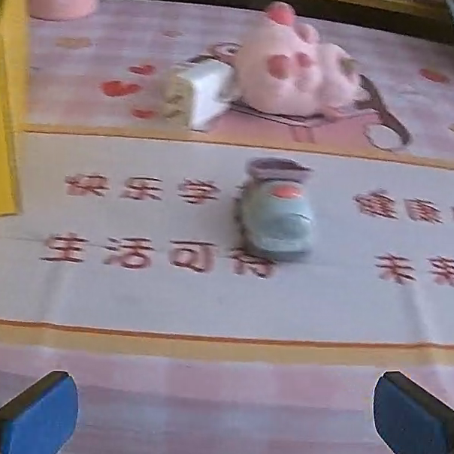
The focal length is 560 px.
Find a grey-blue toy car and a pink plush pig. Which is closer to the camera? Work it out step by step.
Grey-blue toy car: at (275, 220), depth ~ 31.3 cm
Pink plush pig: at (298, 67), depth ~ 42.6 cm
Comparison: 31.3 < 42.6
Closer to the camera: grey-blue toy car
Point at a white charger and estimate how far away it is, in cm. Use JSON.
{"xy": [191, 95], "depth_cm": 41.4}
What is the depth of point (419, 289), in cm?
32.8
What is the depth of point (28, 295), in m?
0.291
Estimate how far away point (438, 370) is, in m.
0.281
